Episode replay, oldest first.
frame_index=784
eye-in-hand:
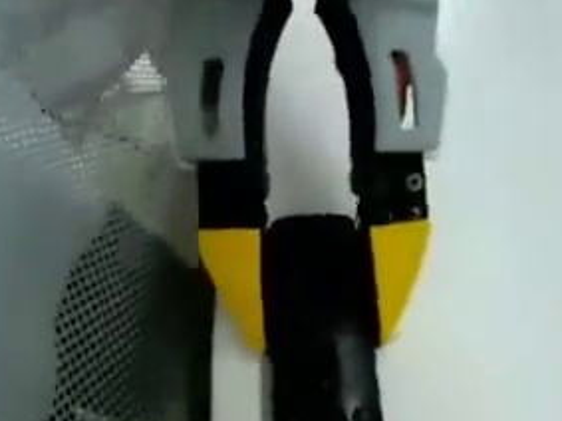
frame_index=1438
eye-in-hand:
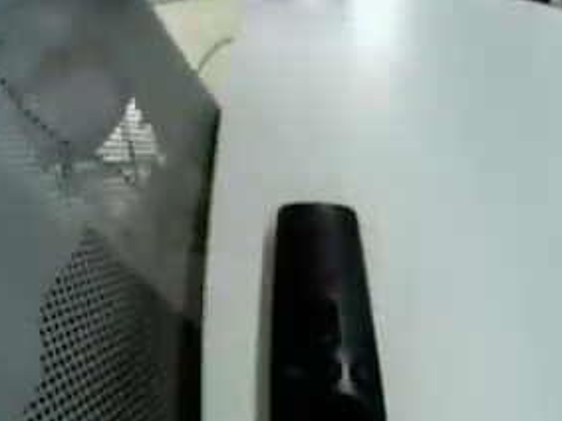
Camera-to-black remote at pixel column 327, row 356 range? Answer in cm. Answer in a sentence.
It's 12.3cm away.
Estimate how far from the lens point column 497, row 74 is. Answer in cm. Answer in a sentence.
I'd say 34.3cm.
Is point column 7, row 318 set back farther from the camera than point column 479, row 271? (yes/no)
No
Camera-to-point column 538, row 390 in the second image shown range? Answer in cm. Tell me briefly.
Approximately 12.6cm.
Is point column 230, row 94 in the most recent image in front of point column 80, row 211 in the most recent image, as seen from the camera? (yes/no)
No
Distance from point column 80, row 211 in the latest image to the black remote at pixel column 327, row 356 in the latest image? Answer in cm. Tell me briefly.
About 14.8cm, straight-line.
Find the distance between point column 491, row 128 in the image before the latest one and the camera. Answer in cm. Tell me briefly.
Maybe 21.9cm.
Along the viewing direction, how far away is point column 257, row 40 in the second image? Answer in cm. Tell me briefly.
Close to 40.6cm.
